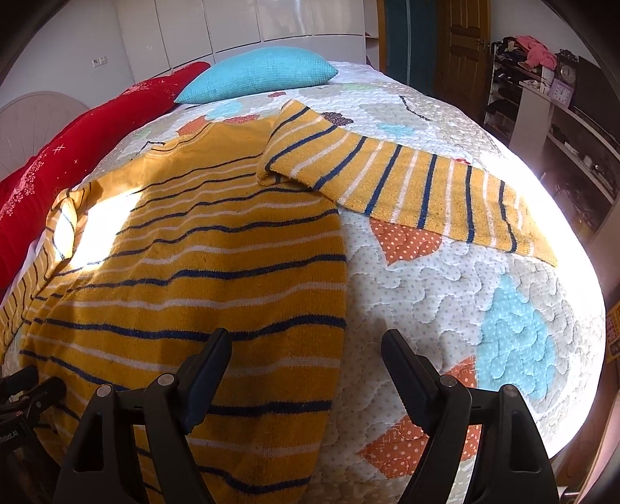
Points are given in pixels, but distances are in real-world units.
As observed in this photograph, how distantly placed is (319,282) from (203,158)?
24.8 centimetres

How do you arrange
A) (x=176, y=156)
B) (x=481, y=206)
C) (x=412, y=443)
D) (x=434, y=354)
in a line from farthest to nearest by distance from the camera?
(x=176, y=156) → (x=481, y=206) → (x=434, y=354) → (x=412, y=443)

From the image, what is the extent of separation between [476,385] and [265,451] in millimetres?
117

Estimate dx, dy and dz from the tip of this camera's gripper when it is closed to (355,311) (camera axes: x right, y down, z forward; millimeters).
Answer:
(28, -11, 7)

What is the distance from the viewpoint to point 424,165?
0.207 metres

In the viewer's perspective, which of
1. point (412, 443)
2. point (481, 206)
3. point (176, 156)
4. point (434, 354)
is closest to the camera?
point (412, 443)

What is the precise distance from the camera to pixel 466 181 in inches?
7.45

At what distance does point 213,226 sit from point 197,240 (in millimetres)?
18

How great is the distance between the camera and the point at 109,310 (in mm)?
132

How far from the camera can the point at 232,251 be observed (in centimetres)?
16.0

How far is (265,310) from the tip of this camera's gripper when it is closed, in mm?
28

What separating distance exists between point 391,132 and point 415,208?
171 millimetres

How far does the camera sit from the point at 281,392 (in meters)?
0.098

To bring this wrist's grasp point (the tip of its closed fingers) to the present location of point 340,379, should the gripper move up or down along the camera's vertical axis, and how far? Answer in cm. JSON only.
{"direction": "down", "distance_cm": 2.2}

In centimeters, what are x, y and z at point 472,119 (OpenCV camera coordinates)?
(164.8, -145.9, 157.9)

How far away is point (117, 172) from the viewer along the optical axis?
0.311 metres

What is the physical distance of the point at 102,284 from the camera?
0.151m

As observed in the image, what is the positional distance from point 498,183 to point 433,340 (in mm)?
198

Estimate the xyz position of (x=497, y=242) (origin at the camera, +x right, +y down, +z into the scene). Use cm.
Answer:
(15.1, -1.9, 14.3)

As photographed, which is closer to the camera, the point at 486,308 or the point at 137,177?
the point at 486,308

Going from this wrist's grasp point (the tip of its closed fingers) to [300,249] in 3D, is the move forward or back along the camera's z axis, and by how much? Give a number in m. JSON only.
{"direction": "forward", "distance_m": 0.027}

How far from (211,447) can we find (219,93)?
2.275 ft

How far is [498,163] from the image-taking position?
0.731 ft

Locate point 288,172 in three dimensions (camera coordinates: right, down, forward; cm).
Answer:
(-1.4, -7.1, 16.9)

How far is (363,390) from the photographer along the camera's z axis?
110mm

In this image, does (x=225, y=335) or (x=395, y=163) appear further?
(x=395, y=163)

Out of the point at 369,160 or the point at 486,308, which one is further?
the point at 369,160
